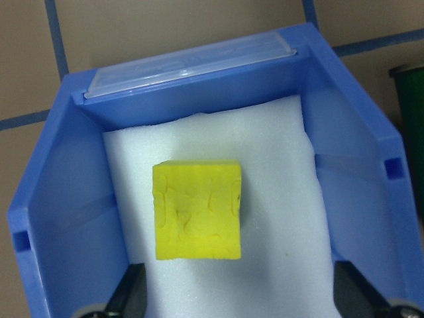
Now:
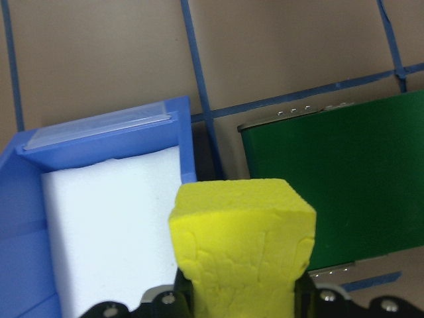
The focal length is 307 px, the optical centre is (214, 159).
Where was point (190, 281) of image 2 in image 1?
moved
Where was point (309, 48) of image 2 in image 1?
out of view
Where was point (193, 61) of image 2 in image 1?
out of view
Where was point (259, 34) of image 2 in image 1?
out of view
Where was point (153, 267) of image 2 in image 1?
[301, 245]
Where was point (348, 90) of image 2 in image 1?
out of view
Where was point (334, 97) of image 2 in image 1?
out of view
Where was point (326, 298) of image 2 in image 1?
on the gripper
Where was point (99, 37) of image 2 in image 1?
out of view
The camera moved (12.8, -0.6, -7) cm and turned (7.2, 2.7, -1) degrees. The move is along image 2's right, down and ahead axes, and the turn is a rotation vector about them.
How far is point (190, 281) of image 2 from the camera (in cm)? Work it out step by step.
Match in image 1: it moved, so can't triangulate
Depth by eye ≈ 13.1 cm
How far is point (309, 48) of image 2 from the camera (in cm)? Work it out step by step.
Match in image 1: out of view, so can't triangulate
Depth by eye ≈ 36.7 cm
